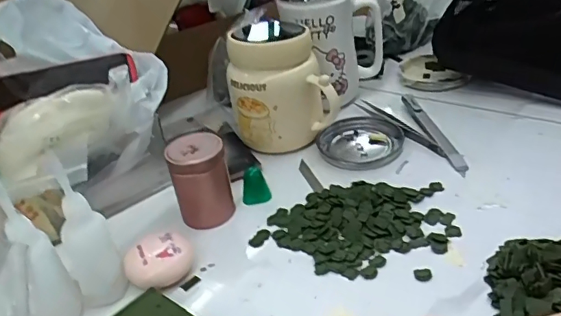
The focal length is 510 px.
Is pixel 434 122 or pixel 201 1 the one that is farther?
pixel 201 1

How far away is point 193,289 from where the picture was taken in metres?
0.360

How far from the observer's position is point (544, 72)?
504 mm

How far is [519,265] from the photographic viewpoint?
320 mm

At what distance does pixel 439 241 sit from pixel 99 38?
0.376 meters

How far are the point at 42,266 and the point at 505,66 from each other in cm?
45.3

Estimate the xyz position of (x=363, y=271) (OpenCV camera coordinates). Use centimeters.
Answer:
(5.7, 7.8, 35.3)

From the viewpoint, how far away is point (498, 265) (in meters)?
0.329

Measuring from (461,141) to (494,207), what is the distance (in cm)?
8.6

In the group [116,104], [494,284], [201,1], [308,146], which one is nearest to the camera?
[494,284]

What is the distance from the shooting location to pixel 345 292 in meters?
0.339

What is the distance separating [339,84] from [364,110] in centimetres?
3.7

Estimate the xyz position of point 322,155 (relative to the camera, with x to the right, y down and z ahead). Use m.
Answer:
(0.039, -0.002, 0.471)

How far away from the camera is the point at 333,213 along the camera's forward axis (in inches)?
15.69

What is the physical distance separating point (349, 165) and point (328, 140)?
0.174 feet

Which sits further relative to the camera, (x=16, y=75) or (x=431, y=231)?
(x=16, y=75)

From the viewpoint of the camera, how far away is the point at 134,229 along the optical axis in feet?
1.472

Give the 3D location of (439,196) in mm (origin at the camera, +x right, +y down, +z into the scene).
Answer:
(127, 30, 410)

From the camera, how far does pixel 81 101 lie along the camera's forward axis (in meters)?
0.389

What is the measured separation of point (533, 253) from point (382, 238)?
9.9cm

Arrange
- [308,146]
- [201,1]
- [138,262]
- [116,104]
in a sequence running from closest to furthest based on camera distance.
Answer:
1. [138,262]
2. [116,104]
3. [308,146]
4. [201,1]

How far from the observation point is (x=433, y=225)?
38.0cm

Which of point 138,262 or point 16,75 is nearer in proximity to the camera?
point 138,262
